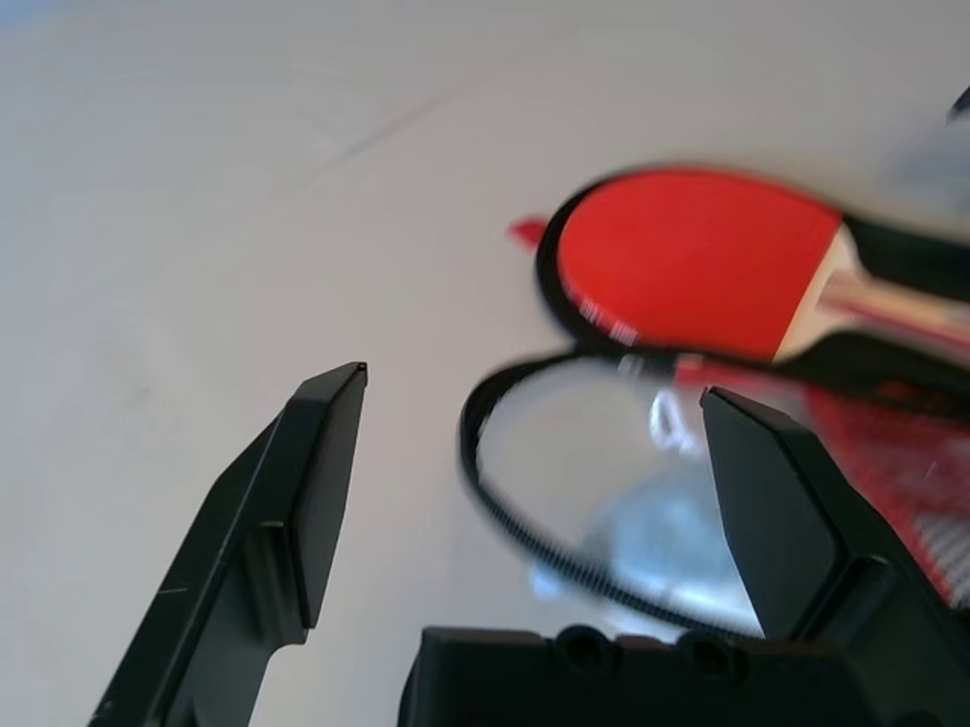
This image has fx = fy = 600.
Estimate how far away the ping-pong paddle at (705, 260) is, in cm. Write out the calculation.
Actual size ≈ 18.1 cm
Opposite edges: (560, 241), (907, 287)
Apparent size = sqrt((907 - 560)^2 + (287 - 241)^2) = 350 px
Distance = focal length * actual size / apparent size = 600 * 18.1 / 350 = 31.0 cm
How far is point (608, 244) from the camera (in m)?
0.342
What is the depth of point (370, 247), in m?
0.380
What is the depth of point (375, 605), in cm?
26.5
